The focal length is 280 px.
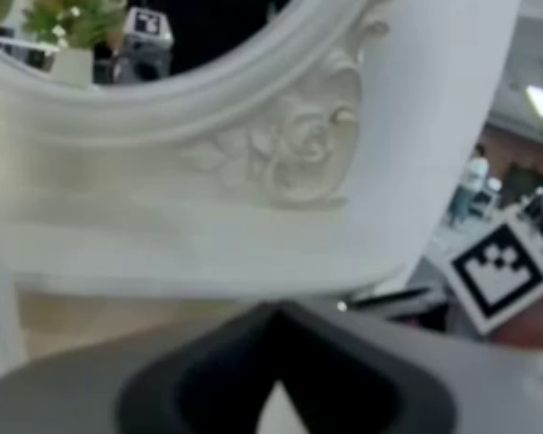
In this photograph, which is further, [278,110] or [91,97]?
[278,110]

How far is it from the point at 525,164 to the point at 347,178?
18.854ft

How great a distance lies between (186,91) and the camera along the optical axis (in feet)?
0.720

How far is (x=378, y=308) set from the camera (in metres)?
0.255

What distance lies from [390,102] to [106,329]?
0.470 metres

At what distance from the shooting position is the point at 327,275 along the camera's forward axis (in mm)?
261

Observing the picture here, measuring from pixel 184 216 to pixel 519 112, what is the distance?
5475 mm

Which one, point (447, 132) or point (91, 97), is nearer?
point (91, 97)

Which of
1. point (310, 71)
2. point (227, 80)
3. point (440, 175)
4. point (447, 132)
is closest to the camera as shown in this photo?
point (227, 80)

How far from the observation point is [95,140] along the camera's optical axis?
206 millimetres

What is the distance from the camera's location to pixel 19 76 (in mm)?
159

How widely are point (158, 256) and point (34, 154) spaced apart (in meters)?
0.144

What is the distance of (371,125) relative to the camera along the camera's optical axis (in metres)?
0.404

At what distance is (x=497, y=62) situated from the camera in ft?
1.632

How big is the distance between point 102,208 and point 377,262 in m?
0.294

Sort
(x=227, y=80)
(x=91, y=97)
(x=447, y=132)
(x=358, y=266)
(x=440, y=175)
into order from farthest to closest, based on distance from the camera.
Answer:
(x=440, y=175), (x=447, y=132), (x=358, y=266), (x=227, y=80), (x=91, y=97)

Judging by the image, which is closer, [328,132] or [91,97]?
[91,97]

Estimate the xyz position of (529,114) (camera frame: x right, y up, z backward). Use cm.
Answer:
(418.0, 147.1, -332.1)

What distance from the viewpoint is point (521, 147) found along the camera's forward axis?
12.698 feet

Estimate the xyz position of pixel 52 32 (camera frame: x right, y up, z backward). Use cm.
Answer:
(-26.9, 21.1, -23.8)

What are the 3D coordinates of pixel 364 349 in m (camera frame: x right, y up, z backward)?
(0.025, -0.036, -0.072)

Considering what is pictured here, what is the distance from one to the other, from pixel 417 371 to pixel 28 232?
0.245 metres

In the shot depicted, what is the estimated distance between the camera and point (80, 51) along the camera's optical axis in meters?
0.262
